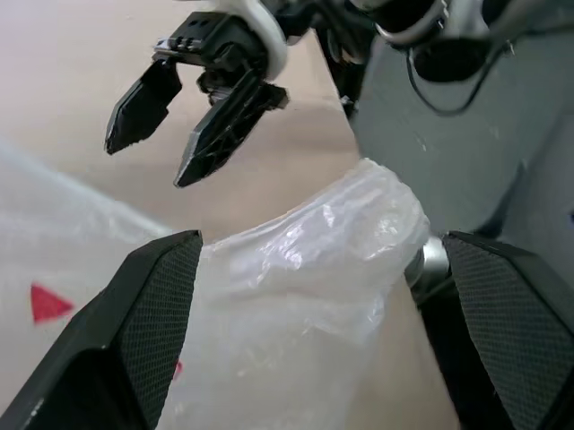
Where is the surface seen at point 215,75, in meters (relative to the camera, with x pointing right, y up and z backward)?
(-0.041, 0.081, -0.203)

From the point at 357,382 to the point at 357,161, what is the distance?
169 mm

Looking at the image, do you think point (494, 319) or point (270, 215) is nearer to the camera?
point (494, 319)

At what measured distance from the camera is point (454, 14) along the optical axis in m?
0.268

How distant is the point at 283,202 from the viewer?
9.64 inches

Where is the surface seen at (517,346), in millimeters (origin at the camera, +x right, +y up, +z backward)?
(46, -26, -69)

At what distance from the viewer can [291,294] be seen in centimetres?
20.8

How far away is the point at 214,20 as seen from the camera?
0.653 feet

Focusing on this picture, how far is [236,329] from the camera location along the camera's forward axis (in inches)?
7.51

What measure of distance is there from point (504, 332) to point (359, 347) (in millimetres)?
136

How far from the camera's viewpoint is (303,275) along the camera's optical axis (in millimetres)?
216

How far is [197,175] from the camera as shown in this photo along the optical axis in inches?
7.62

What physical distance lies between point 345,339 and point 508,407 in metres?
0.133

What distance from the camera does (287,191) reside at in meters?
0.251

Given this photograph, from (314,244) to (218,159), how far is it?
8.1cm

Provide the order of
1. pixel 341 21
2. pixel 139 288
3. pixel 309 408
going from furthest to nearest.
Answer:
1. pixel 341 21
2. pixel 309 408
3. pixel 139 288

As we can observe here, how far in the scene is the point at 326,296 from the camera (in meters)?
0.212

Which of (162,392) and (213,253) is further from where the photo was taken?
(213,253)

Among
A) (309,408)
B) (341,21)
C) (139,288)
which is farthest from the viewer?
(341,21)

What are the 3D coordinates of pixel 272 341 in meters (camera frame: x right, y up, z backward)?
(-0.008, -0.068, -0.191)

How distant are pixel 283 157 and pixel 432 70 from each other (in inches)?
6.03

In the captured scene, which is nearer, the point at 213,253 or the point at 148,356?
the point at 148,356

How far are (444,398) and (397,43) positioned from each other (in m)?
0.251
